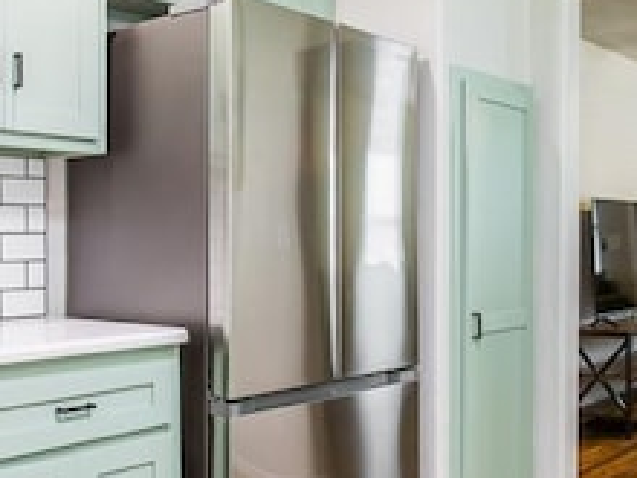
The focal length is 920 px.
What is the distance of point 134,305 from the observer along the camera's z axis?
7.97 ft

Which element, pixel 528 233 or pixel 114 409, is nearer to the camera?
pixel 114 409

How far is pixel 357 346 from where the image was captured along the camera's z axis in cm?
256

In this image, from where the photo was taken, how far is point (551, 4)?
3276 millimetres

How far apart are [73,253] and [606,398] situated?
3.90 metres

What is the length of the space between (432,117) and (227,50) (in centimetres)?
86

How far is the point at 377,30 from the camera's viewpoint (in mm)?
2994

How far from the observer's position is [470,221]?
9.69 ft

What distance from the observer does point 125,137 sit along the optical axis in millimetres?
2463

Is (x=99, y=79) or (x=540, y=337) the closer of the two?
(x=99, y=79)

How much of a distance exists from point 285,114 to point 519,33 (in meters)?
1.27

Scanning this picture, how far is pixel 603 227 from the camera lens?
5438mm

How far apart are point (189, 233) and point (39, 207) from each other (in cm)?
56

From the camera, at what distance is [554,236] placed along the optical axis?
3.30 metres

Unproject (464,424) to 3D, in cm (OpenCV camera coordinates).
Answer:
(48, 60, 293)

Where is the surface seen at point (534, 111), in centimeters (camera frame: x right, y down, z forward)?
(78, -46, 330)

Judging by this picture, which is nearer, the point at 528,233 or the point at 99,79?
the point at 99,79

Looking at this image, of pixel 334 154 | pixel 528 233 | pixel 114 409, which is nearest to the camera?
pixel 114 409

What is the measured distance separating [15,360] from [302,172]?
89cm

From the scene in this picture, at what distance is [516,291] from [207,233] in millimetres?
1351

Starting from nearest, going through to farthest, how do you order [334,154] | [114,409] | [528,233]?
1. [114,409]
2. [334,154]
3. [528,233]

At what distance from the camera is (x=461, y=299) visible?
291cm

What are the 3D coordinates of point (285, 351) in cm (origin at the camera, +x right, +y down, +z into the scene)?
(-8, 29, 236)
